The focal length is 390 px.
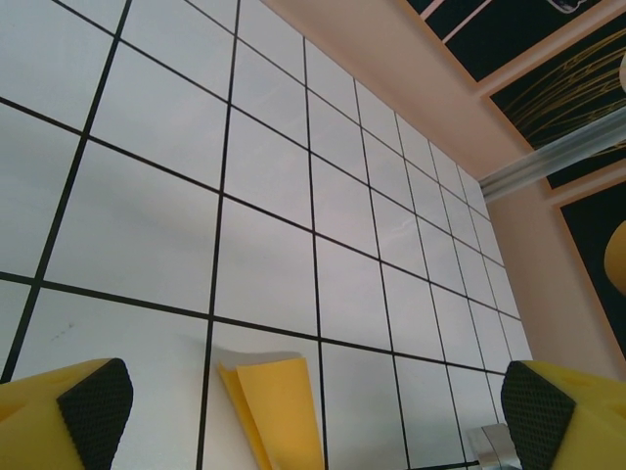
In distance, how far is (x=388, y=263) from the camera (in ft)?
1.435

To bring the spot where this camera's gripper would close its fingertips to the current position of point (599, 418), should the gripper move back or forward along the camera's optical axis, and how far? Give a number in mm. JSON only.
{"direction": "back", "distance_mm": 30}

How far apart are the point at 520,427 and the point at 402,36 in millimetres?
576

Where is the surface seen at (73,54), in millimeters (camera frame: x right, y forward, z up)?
(-161, 260, 124)

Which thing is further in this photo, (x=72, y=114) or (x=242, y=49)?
(x=242, y=49)

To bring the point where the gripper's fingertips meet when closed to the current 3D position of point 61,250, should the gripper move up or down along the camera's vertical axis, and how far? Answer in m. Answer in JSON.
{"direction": "up", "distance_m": 0.027}

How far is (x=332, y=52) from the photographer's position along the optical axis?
54.4cm

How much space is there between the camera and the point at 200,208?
28.5 cm

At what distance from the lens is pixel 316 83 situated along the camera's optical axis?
483 mm

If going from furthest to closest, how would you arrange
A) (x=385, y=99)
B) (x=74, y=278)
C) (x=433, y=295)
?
(x=385, y=99), (x=433, y=295), (x=74, y=278)

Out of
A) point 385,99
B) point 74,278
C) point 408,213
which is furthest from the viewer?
point 385,99

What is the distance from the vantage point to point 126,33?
0.299m

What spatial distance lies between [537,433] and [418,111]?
25.56 inches

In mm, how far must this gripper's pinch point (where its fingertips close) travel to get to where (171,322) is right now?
167

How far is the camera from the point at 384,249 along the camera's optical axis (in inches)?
17.44

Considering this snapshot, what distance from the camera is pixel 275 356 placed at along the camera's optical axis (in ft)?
0.917

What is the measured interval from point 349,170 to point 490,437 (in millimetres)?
315

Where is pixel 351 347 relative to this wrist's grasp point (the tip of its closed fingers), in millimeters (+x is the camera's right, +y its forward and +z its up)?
(34, 246, -62)

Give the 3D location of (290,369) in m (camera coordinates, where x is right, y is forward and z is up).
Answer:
(-0.015, 0.281, -0.096)

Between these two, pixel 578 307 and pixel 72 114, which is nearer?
pixel 72 114

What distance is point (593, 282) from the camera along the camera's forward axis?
26.11 inches

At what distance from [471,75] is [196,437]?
2.092 ft

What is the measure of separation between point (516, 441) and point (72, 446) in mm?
96

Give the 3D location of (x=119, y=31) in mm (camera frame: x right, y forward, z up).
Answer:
(-147, 295, 158)

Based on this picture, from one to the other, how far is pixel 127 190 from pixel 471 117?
0.627 meters

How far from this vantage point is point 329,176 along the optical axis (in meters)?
0.421
